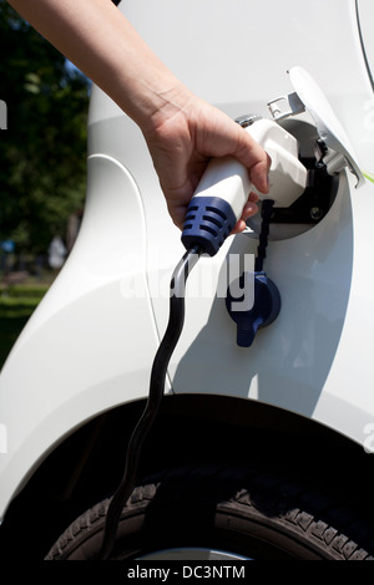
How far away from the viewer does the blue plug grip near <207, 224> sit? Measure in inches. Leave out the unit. 39.7
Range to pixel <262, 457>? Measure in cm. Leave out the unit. 117.6
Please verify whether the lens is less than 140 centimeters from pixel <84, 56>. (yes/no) yes
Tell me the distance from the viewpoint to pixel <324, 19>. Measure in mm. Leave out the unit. 1115
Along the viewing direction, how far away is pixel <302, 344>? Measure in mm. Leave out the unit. 1074
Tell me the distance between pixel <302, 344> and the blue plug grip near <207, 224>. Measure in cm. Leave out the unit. 17.9
